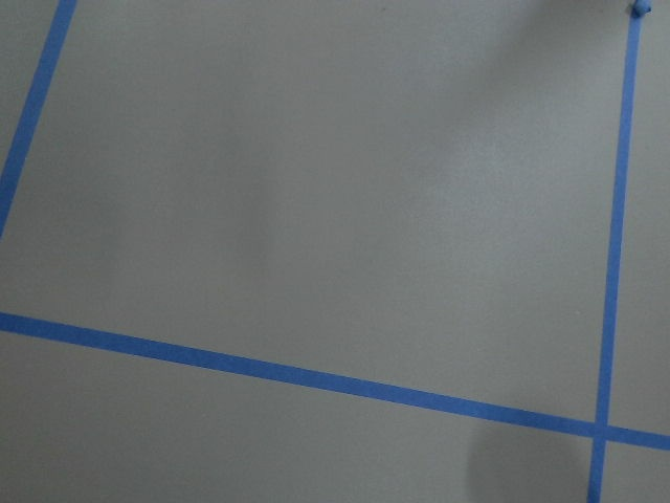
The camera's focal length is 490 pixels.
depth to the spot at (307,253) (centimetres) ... 30.9
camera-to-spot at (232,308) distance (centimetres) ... 29.6
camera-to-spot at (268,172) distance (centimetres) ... 31.1
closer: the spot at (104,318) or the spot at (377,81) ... spot at (104,318)
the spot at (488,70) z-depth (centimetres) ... 35.0
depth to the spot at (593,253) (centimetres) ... 34.6
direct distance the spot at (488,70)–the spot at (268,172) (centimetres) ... 17.6
